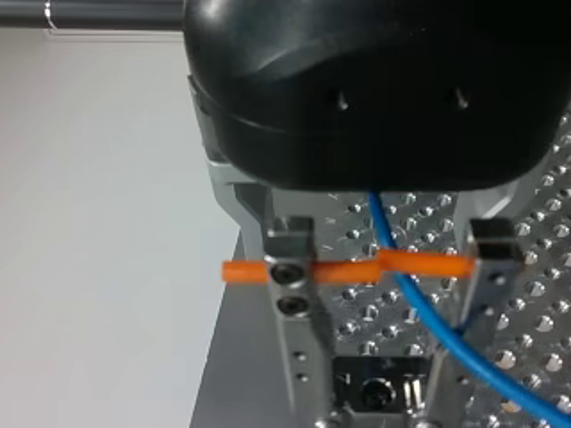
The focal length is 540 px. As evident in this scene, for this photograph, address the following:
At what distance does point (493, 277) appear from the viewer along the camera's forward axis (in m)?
0.065

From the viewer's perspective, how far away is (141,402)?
24.7 centimetres

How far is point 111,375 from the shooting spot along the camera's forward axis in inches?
10.18

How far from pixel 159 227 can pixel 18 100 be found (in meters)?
0.203

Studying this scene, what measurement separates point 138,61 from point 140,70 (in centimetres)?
1.7

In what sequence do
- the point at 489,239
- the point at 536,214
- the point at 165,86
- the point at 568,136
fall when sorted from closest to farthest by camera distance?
the point at 489,239
the point at 536,214
the point at 568,136
the point at 165,86

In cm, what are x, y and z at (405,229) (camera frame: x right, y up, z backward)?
(6.6, -0.8, -29.1)

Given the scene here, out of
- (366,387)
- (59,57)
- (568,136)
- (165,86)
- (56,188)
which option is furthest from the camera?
(59,57)

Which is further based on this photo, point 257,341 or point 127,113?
point 127,113

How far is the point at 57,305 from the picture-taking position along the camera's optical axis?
0.290 meters

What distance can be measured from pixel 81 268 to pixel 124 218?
0.040 m

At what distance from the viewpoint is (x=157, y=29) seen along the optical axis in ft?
1.820

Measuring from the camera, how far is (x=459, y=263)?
6.9 cm

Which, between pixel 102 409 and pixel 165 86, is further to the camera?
pixel 165 86

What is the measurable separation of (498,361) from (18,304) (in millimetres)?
242

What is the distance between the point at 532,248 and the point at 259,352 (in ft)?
0.491

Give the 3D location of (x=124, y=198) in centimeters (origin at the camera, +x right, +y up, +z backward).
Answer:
(-9.9, 0.9, -34.5)

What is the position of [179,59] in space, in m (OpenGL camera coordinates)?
(-0.091, 0.134, -0.485)

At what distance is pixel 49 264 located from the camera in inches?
12.26

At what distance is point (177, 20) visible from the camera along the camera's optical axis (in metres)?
0.547

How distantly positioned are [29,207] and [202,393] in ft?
0.601

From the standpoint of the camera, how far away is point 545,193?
30.0 centimetres

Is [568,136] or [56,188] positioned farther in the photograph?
[56,188]
